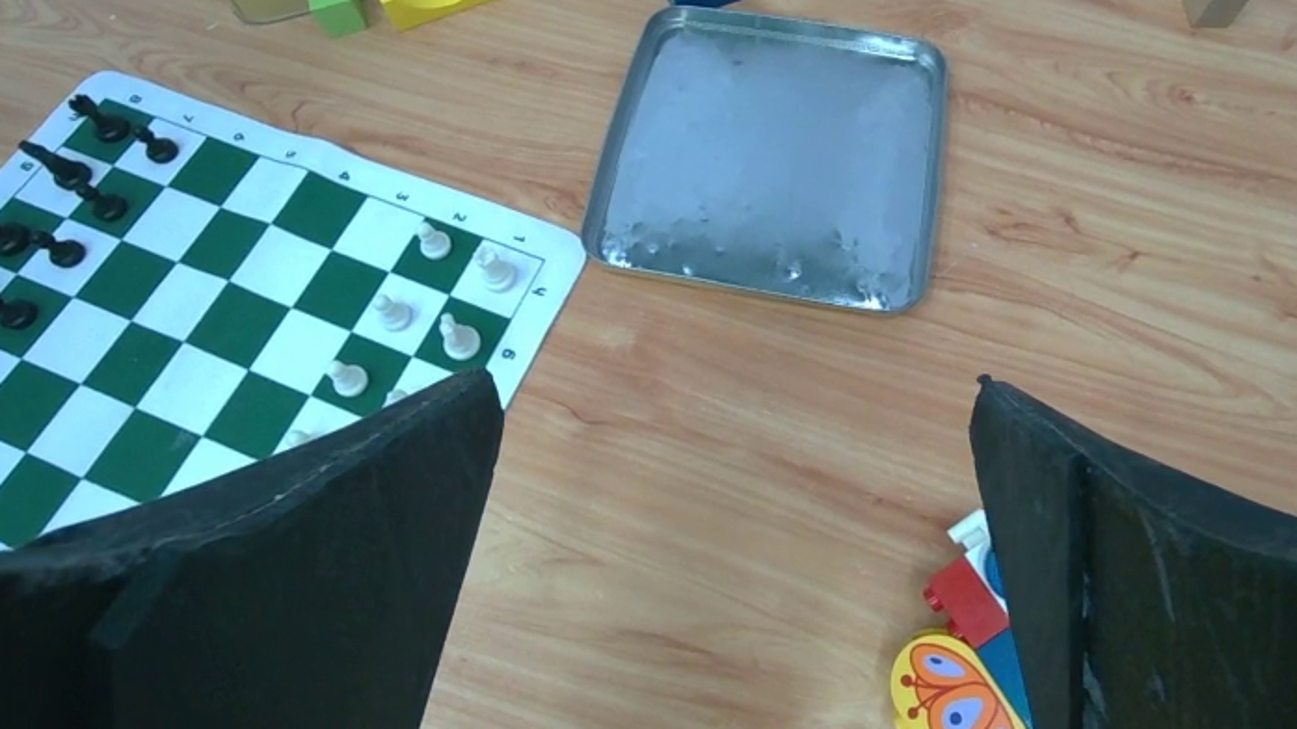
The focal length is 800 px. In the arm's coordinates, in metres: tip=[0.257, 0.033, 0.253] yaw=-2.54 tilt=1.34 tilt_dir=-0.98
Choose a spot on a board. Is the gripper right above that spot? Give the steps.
Board: pixel (155, 384)
Spot straight below the gripper: (737, 569)
Offset right in the picture ≈ -0.294 m
Offset up in the picture ≈ 0.086 m
Picture right, in the arm's axes = (cos(yaw), sin(yaw)) = (cos(-2.54), sin(-2.54)) = (-0.824, -0.566)
Picture up, in the arm's axes = (-sin(yaw), cos(yaw)) = (0.566, -0.824)
Move = offset right × picture right + offset up × picture up = -0.294 × (-0.824, -0.566) + 0.086 × (0.566, -0.824) = (0.291, 0.096) m
New position = tip + move = (0.257, 0.033) + (0.291, 0.096) = (0.548, 0.129) m
Distance to move = √(0.291² + 0.096²) = 0.306 m
Lined up (within 0.02 m)? 0.306 ≥ 0.02, so no
